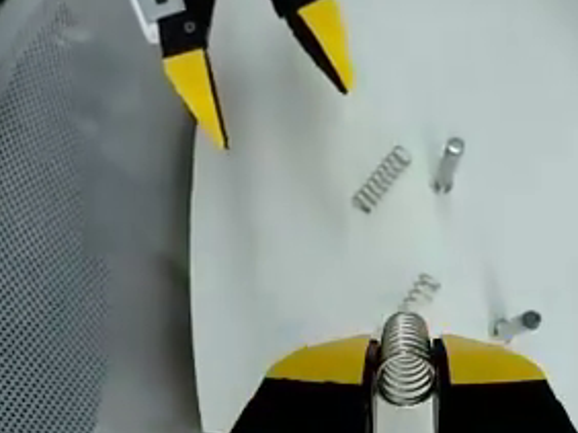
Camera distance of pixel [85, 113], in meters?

Roughly 0.283 m.

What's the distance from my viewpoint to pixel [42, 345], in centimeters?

That's 22.5 cm.

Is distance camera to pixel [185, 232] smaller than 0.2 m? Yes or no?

No.

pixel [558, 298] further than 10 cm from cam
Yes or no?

Yes.

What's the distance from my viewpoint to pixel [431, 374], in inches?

4.2 in or so.

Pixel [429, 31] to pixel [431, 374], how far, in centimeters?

Somewhere around 33.7 cm.

